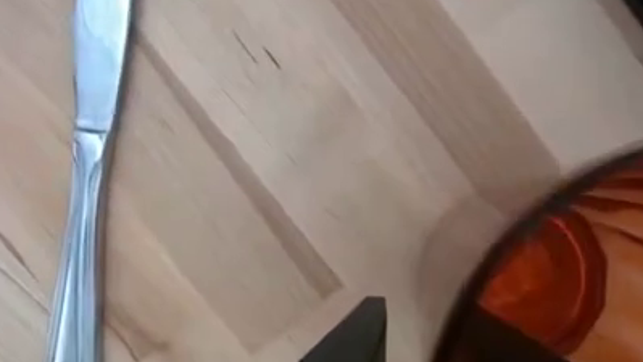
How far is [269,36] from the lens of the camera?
18.8 centimetres

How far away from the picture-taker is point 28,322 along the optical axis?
0.642 feet

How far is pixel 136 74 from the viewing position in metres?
0.19

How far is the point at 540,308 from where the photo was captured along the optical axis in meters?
0.17

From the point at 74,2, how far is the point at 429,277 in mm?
156

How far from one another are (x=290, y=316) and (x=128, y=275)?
0.06 meters

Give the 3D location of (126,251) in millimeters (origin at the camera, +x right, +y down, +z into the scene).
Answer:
(-70, 26, 193)

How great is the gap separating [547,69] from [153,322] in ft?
0.55

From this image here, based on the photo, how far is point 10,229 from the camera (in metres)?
0.20

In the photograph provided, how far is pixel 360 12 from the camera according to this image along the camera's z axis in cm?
18.5

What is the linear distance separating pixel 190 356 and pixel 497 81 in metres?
0.15

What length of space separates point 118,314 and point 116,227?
0.03 meters

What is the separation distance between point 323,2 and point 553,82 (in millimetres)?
85

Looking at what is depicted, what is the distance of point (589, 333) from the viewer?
0.17m

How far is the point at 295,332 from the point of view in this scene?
7.45 inches

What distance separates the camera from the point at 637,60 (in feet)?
0.58

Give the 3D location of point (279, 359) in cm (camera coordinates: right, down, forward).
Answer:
(-1.5, 6.6, 19.0)

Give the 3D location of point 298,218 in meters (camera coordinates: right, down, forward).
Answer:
(-0.008, 0.014, 0.188)
